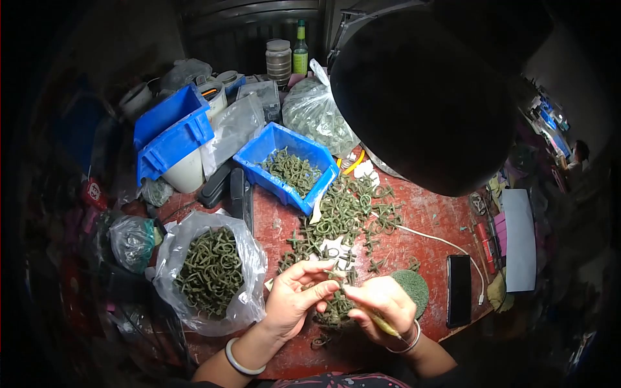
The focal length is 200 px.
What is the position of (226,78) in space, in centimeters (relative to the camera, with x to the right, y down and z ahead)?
(-30.7, -41.2, 50.6)

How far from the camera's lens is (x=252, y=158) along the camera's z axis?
40.2cm

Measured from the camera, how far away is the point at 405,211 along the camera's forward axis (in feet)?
1.362

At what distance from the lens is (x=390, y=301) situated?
19.4 cm

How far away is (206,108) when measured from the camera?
0.242m

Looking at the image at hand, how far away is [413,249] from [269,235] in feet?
0.970

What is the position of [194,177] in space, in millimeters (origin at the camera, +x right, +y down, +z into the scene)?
(-274, -58, 371)

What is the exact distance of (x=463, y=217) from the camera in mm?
424

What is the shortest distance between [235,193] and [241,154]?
0.257 ft

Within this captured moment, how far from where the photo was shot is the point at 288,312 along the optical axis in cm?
22.1

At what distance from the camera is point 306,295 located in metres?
0.232

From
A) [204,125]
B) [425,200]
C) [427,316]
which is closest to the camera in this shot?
[204,125]

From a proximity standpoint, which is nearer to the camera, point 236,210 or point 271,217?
point 236,210

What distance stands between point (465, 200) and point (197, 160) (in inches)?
26.70

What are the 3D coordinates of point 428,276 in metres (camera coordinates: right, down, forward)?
(0.228, 0.153, 0.353)

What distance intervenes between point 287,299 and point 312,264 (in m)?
0.059

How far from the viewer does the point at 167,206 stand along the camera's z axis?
36.5 cm

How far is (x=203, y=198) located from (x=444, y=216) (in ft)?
1.817

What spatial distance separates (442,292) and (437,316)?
0.180ft

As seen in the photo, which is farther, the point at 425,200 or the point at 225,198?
the point at 425,200

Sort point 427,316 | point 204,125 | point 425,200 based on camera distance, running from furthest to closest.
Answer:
point 425,200 > point 427,316 > point 204,125

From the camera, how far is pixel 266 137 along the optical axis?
400 mm

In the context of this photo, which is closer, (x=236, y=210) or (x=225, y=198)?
(x=236, y=210)
